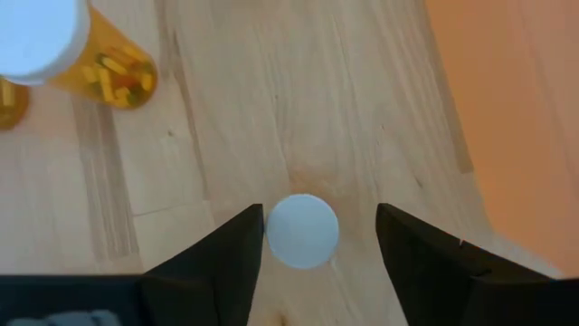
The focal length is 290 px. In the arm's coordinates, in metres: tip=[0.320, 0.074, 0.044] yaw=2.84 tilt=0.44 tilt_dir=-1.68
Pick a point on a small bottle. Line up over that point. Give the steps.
Small bottle: at (303, 230)
Where the gripper would land: (319, 214)
Error right in the picture ≈ -0.006 m
Error up in the picture ≈ -0.006 m
Picture right, in the arm's axes = (cos(yaw), sin(yaw)) = (cos(2.84), sin(2.84)) = (-0.955, 0.297)
Picture up, in the arm's axes = (-sin(yaw), cos(yaw)) = (-0.297, -0.955)
Move = error right * picture right + error up * picture up = -0.006 * (-0.955, 0.297) + (-0.006) * (-0.297, -0.955) = (0.008, 0.004) m
New position = tip + move = (0.320, 0.074) + (0.008, 0.004) = (0.328, 0.078) m
Distance to move = sqrt(0.008^2 + 0.004^2) = 0.009 m
Lined up to begin with (within 0.02 m)? 0.009 < 0.02, so yes
